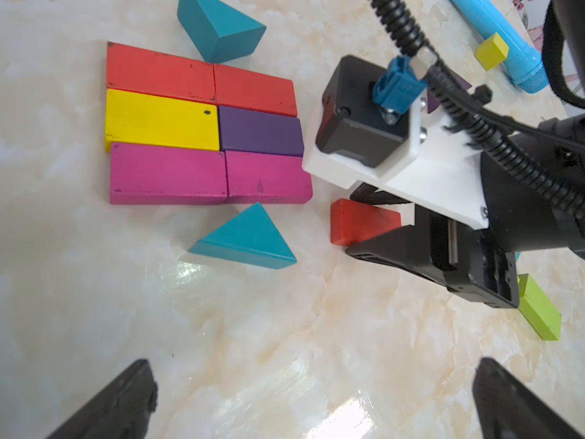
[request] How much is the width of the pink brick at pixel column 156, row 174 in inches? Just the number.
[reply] 1
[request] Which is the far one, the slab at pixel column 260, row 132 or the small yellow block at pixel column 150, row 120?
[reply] slab
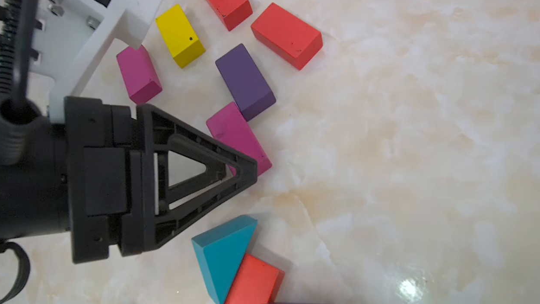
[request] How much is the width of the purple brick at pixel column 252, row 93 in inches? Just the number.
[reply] 1
